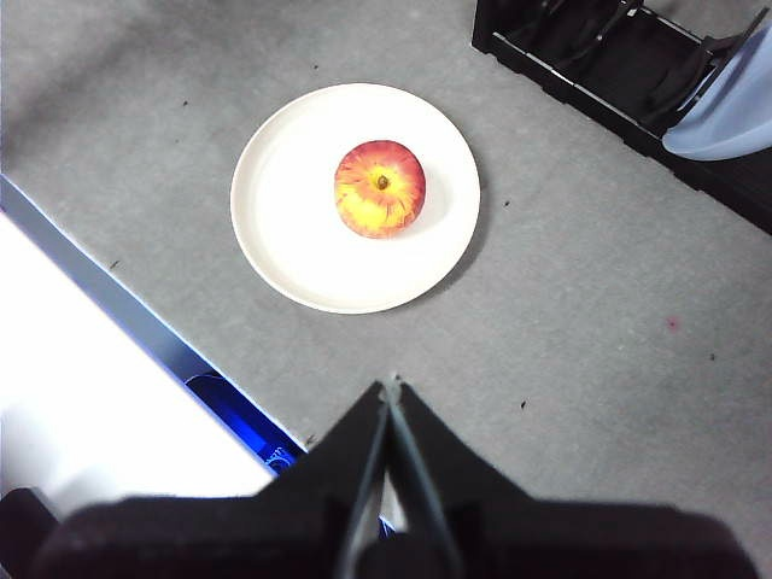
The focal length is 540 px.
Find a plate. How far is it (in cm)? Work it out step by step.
Pixel: (302, 249)
Endpoints: (230, 199), (480, 199)
Apparent span = 480 - 230 = 250 px
True span ≈ 20.5 cm
Depth = focal length · true span / apparent span = 540 · 20.5 / 250 = 44.3 cm
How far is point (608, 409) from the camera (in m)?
0.408
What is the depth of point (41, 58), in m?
0.510
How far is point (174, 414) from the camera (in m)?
0.417
